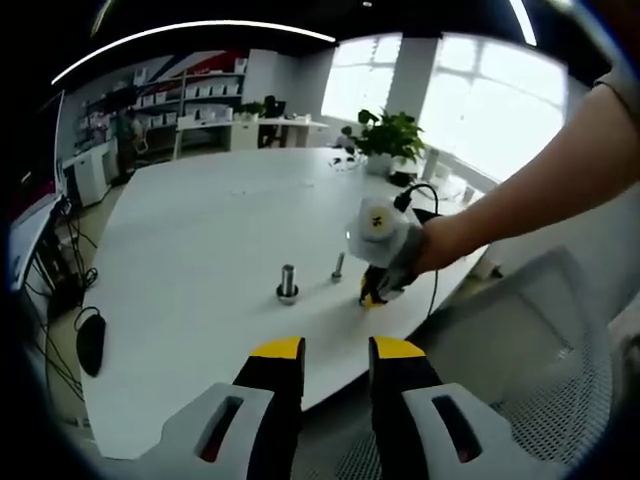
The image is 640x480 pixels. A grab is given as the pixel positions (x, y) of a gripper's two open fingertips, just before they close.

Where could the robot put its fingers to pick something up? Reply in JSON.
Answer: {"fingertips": [[271, 286], [303, 281]]}

